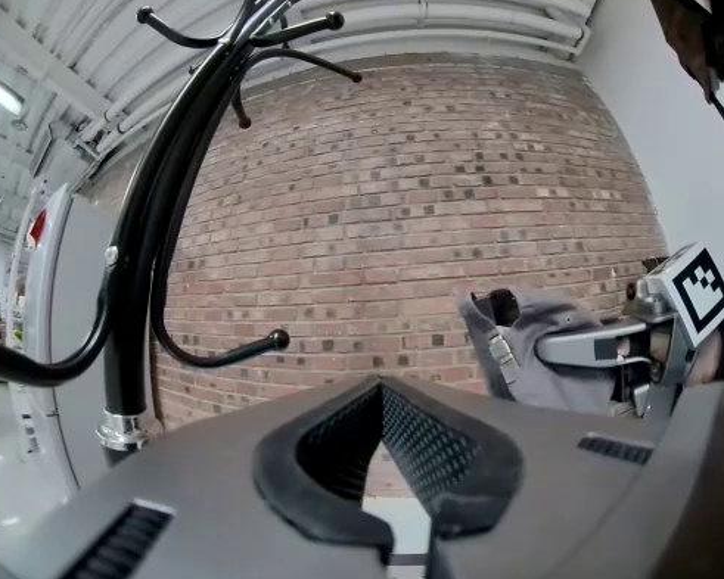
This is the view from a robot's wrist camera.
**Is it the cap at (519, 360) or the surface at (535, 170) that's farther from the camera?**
surface at (535, 170)

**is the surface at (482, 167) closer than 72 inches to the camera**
Yes.

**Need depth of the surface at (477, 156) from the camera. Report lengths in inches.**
30.1

